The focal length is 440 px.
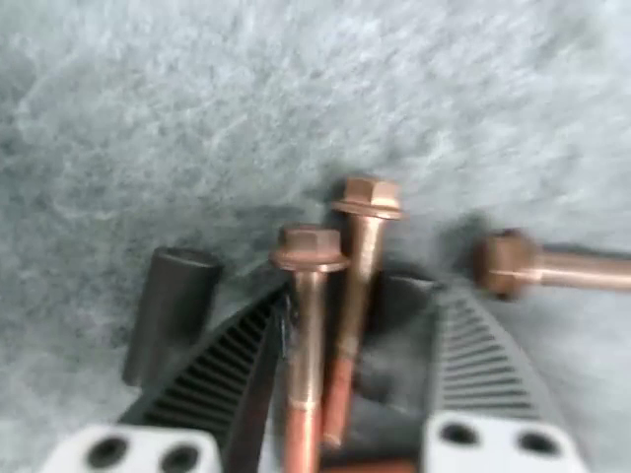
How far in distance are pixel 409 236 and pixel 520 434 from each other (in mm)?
62

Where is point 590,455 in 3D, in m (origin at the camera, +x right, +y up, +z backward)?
(0.081, -0.064, -0.130)

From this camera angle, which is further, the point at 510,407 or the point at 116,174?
the point at 116,174

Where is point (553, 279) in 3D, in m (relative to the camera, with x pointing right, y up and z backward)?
(0.064, -0.011, -0.119)

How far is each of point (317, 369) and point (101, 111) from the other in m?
0.085

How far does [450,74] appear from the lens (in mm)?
119

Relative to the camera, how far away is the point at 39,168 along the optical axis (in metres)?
0.112

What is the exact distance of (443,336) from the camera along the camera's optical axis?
9.3 centimetres

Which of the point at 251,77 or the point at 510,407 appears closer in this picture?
the point at 510,407

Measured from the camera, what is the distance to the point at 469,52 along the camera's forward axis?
4.70 inches

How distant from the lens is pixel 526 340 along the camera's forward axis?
4.97 inches

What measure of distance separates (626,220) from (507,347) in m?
0.068

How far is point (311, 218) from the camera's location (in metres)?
0.119

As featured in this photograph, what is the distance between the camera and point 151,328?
107 mm

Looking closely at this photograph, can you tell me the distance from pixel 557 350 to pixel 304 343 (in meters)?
0.074

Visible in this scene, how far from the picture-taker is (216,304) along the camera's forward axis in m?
0.118

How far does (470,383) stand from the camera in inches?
3.15

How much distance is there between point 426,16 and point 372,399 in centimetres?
10.2

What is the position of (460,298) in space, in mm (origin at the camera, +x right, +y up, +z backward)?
(35, -15, -108)

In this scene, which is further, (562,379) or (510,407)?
(562,379)
